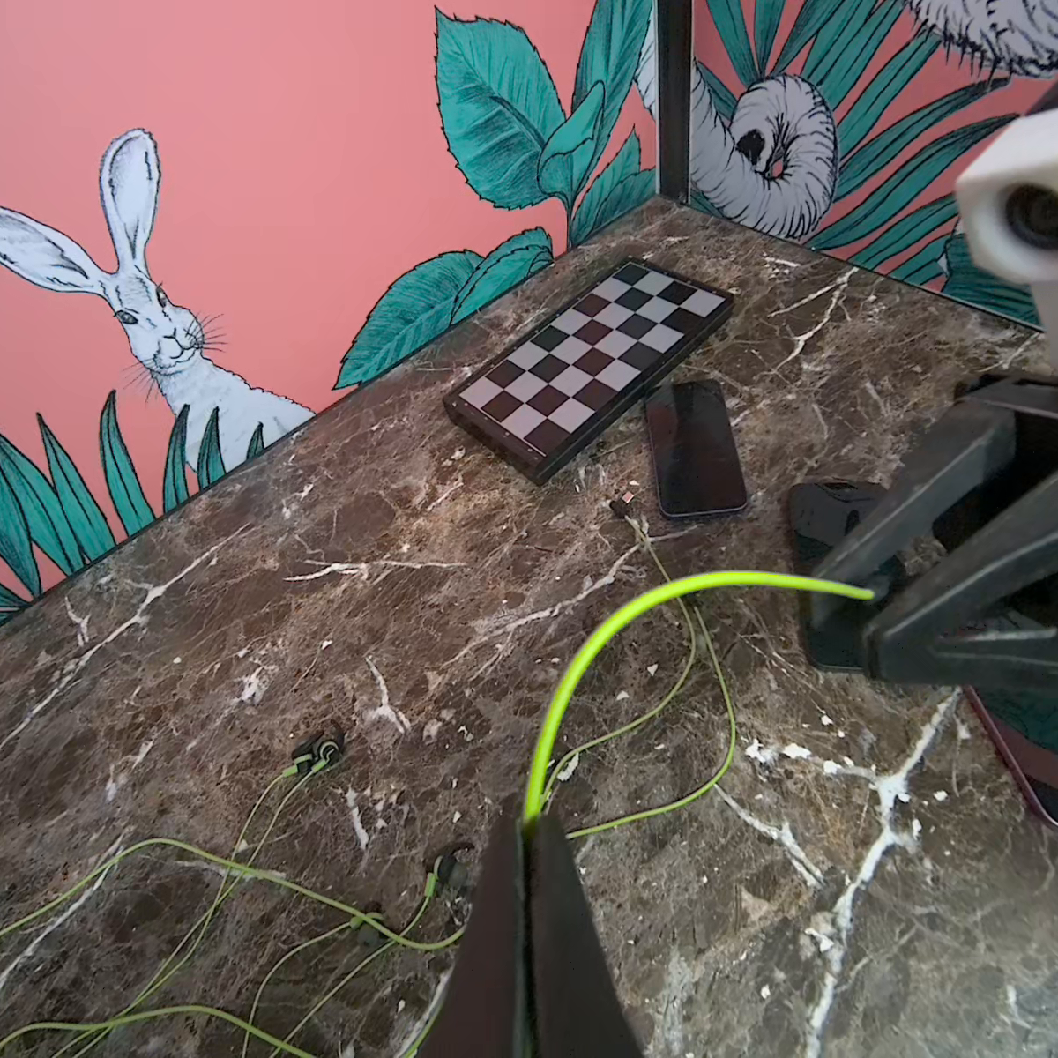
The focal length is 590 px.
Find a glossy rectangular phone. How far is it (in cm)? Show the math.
Location: (695, 448)
Edge pixels: (652, 456), (735, 443)
Span in pixels = √((735 - 652)² + (456 - 443)²) = 84 px
Real span ≈ 7.2 cm
Distance = focal length · real span / span in pixels = 590 · 7.2 / 84 = 50.6 cm
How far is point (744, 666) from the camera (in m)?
0.409
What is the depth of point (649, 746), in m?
0.389
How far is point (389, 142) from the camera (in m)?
0.610
